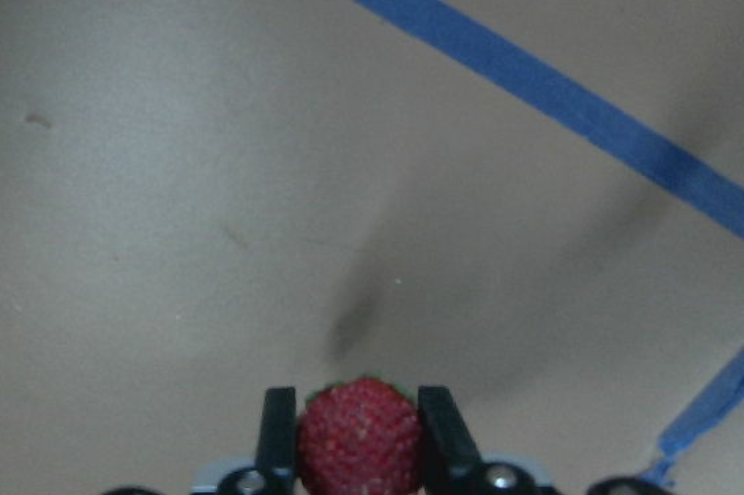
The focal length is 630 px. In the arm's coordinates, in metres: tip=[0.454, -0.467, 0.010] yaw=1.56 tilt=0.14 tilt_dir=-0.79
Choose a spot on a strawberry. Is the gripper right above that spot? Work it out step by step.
Strawberry: pixel (361, 456)
Spot straight below the gripper: (357, 427)
Gap right in the image: about 0.002 m
Gap up in the image: about 0.009 m, ignoring height (the point only appears below the landing spot because of the viewpoint)
Image right, in the arm's axes = (cos(yaw), sin(yaw)) = (cos(1.56), sin(1.56)) = (0.011, 1.000)
Image up, in the arm's axes = (-sin(yaw), cos(yaw)) = (-1.000, 0.011)
Move = gap right * image right + gap up * image up = 0.002 * (0.011, 1.000) + 0.009 * (-1.000, 0.011) = (-0.009, 0.002) m
Goal = tip + move = (0.454, -0.467) + (-0.009, 0.002) = (0.445, -0.465) m
Distance to move = sqrt((-0.009)^2 + 0.002^2) = 0.009 m
Lined up (within 0.02 m)? 0.009 < 0.02, so yes
